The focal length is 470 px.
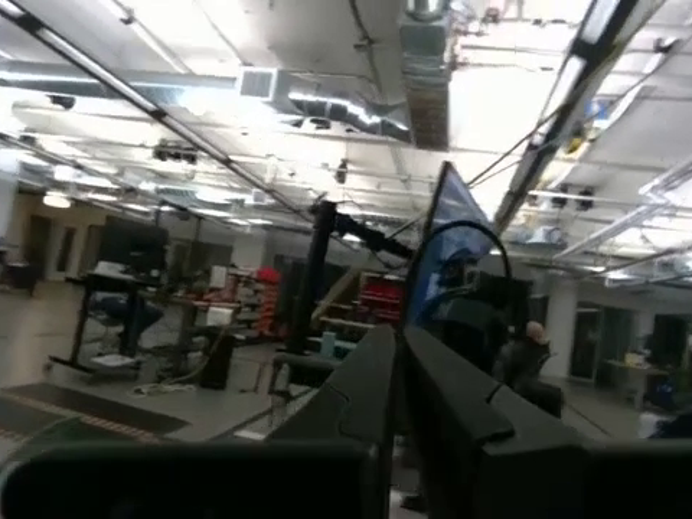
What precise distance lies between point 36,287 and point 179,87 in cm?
289.8

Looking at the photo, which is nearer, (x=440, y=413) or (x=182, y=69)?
(x=440, y=413)

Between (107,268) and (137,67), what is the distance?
172.1 centimetres

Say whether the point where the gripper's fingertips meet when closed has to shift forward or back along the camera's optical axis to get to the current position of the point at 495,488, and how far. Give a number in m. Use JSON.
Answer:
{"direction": "back", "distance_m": 0.056}

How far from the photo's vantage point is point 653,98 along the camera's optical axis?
10.078ft

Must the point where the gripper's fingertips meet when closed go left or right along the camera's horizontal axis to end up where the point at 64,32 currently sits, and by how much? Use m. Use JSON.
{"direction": "left", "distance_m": 2.075}

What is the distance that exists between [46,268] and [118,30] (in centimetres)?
277.8

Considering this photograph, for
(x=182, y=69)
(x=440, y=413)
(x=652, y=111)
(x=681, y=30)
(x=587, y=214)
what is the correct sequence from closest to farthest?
1. (x=440, y=413)
2. (x=681, y=30)
3. (x=652, y=111)
4. (x=182, y=69)
5. (x=587, y=214)

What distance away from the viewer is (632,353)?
4463 millimetres

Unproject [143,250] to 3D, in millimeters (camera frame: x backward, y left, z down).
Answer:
(-4307, 1847, -84)

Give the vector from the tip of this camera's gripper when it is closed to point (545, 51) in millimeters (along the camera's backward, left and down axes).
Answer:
(-2736, -1220, -1305)

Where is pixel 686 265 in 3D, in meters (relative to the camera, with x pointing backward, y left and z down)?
(-4.490, -3.371, 0.065)

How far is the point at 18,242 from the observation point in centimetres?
495.2

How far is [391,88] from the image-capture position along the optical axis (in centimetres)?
360.9

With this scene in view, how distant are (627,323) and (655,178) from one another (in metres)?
1.483

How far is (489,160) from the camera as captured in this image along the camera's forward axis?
4.245m

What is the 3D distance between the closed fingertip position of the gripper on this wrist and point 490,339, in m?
0.355

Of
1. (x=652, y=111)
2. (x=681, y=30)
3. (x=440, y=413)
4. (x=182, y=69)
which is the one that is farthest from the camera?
(x=182, y=69)

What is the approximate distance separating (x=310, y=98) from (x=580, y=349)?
352.7 centimetres

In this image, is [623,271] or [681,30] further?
[623,271]

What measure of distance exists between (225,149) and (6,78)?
1949 millimetres

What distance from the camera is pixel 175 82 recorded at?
3.732 m

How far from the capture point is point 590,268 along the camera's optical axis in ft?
15.491

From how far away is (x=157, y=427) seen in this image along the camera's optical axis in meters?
2.865

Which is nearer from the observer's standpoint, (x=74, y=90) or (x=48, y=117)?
(x=74, y=90)

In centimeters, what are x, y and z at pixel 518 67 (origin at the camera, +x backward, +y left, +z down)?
(-300.7, -112.2, -125.1)

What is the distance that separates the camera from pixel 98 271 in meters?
4.106
